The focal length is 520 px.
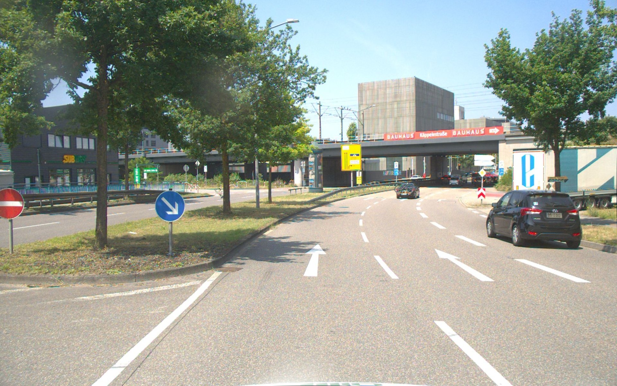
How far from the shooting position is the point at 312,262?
10.8 meters

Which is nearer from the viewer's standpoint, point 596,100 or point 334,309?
point 334,309

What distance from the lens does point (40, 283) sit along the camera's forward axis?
8140 millimetres

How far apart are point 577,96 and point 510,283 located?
504 inches

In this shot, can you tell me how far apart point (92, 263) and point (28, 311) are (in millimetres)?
3018

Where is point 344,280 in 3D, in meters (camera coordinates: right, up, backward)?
(0.53, -1.48, -8.89)

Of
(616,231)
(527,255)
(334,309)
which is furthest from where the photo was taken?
(616,231)

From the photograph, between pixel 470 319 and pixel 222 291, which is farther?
pixel 222 291

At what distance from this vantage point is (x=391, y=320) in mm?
6205

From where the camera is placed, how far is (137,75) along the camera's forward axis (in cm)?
962

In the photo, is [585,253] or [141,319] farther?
[585,253]

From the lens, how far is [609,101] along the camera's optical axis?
65.3 ft

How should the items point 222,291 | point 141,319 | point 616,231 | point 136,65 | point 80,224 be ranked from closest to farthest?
point 141,319, point 222,291, point 136,65, point 616,231, point 80,224

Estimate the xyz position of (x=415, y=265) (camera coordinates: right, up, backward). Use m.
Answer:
(2.10, -1.49, -10.76)

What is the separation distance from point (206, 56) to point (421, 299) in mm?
6042

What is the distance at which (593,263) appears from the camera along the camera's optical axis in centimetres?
1143

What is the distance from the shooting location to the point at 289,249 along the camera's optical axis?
13.0 metres

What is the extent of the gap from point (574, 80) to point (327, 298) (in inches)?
610

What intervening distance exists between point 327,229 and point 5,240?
10172 millimetres

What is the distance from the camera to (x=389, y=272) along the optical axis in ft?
32.0

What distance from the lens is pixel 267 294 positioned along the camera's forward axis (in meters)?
7.72

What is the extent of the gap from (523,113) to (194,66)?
48.9 feet

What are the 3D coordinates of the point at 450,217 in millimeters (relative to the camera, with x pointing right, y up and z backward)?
(6961, -1351, -26479)
